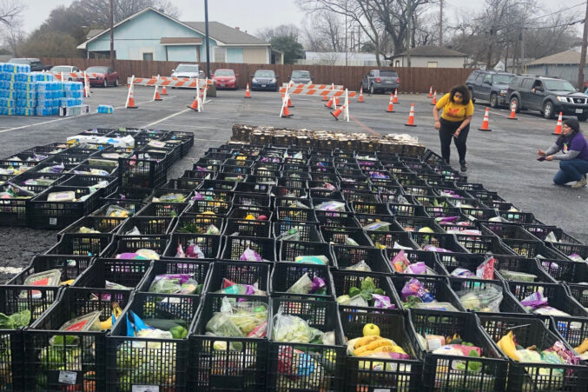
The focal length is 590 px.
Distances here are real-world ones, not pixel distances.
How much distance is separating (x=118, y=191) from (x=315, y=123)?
12680 mm

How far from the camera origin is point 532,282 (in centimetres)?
466

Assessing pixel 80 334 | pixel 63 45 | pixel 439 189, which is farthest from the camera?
pixel 63 45

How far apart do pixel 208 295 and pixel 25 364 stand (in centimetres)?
111

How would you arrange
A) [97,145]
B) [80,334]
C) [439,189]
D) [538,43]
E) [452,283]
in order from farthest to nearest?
[538,43] → [97,145] → [439,189] → [452,283] → [80,334]

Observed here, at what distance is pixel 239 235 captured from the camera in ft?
18.0

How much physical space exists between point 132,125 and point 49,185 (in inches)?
355

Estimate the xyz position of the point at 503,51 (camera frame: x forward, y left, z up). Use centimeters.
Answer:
(7919, -2814, 1939)

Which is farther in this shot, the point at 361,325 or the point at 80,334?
the point at 361,325

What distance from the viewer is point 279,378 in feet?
10.6

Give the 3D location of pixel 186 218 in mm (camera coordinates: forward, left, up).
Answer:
(5684, 1039, -218)

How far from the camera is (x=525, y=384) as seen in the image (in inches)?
126

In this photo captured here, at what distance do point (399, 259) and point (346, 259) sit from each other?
47 cm

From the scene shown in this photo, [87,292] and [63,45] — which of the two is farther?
[63,45]

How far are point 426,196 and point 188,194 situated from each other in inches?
114

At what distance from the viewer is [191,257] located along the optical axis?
15.3 ft

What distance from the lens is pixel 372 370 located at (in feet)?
10.5

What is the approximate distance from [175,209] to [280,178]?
73.6 inches

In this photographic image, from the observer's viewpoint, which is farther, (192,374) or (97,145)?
(97,145)

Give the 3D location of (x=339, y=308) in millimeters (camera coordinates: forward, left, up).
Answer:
(3779, -290, -719)

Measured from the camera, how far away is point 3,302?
3.81 meters

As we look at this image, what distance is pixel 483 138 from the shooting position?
1794 cm

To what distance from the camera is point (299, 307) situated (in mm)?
3828
